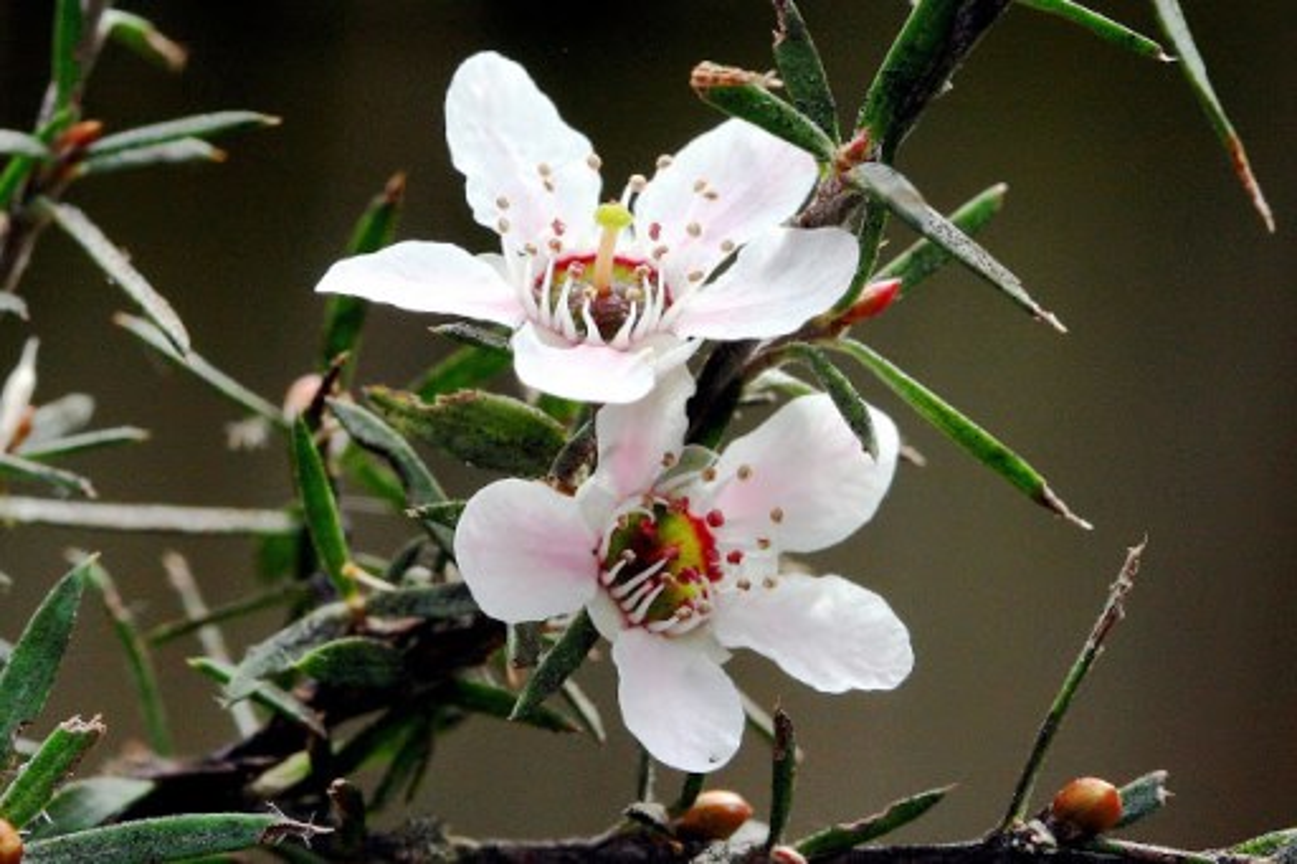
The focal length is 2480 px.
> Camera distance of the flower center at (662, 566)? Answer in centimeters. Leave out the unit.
6.5
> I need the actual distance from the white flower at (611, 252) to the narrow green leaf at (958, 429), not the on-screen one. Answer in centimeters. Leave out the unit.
1.0
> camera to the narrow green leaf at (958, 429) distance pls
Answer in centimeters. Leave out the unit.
6.3
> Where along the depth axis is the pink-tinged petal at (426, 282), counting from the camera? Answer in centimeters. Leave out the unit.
6.3
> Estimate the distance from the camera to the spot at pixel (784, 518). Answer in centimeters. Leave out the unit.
6.6
